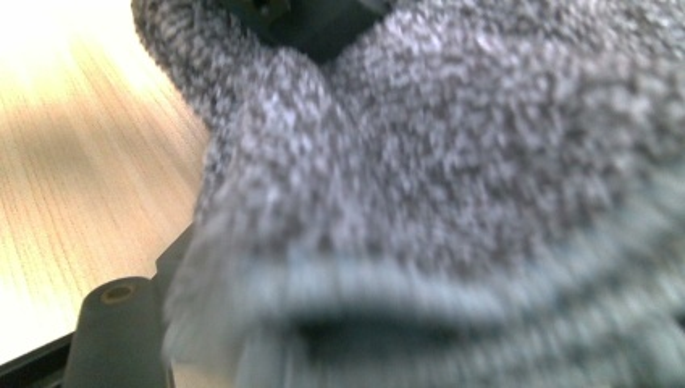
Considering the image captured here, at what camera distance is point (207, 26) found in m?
0.075

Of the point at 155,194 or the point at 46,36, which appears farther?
the point at 46,36

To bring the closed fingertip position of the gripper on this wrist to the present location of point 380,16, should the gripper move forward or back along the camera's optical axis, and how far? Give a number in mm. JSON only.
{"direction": "back", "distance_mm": 49}

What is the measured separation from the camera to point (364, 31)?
65 mm

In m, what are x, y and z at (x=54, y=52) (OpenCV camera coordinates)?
(-0.128, -0.063, 0.155)

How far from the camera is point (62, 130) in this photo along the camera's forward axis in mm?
132

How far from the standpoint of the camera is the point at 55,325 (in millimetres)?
96

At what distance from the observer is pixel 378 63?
0.217 feet

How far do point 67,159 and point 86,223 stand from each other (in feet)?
0.100

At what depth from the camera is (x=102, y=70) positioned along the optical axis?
5.85 inches

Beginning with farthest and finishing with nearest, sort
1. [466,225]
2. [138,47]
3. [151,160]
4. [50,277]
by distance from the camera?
1. [138,47]
2. [151,160]
3. [50,277]
4. [466,225]

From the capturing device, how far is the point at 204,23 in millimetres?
75

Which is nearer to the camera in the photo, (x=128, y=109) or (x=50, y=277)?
(x=50, y=277)

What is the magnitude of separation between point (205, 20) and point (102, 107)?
0.298ft

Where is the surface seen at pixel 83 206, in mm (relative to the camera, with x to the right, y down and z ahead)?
(-85, 4, 115)

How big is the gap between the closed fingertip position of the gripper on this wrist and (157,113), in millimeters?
92

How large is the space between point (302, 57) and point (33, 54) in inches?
6.11

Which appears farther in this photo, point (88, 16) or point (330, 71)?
point (88, 16)

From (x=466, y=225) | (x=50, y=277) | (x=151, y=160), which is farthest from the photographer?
(x=151, y=160)

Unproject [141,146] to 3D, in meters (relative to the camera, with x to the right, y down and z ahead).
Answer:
(-0.073, -0.017, 0.127)

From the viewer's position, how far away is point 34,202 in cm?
11.6

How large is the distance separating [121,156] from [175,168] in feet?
0.070

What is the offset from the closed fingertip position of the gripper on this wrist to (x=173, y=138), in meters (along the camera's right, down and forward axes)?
(-0.071, -0.027, 0.017)

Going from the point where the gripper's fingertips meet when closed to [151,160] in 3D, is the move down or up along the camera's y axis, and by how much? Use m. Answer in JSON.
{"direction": "up", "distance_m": 0.018}

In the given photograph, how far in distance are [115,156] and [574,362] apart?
14.3cm

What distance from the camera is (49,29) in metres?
0.163

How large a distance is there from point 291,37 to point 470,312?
61 mm
